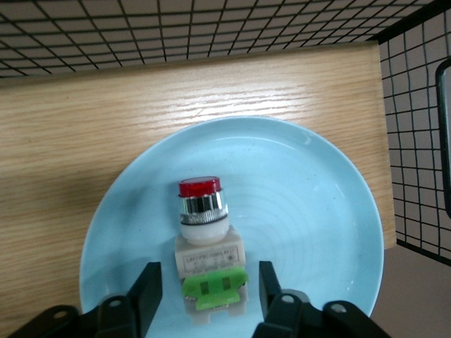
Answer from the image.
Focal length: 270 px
Q: Where does the red button at pixel x=196, y=186 sit relative to the end effector, in its frame, along all three axes? Tell me briefly.
A: 0.8 centimetres left, 5.4 centimetres up and 0.3 centimetres back.
Q: Where does the pale blue plate at pixel x=304, y=215 sit relative to the end effector, in its frame, along all three axes? Answer in a sentence.
A: That's 6.2 centimetres right, 3.1 centimetres up and 2.4 centimetres forward.
